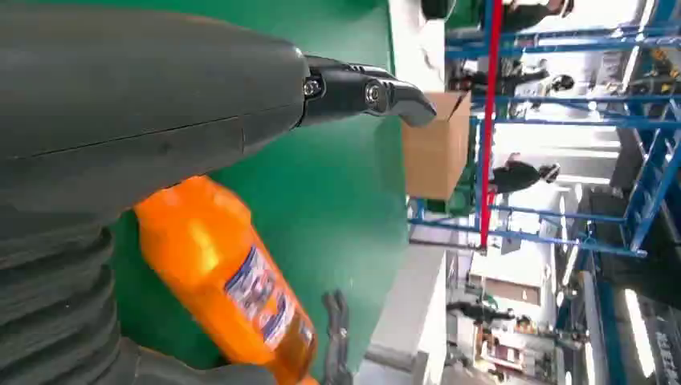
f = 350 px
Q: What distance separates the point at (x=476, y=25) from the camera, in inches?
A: That's 83.9 in.
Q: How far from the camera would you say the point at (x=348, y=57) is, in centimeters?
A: The depth is 53.4 cm.
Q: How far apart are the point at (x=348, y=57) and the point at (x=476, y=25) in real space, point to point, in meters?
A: Roughly 1.979 m.
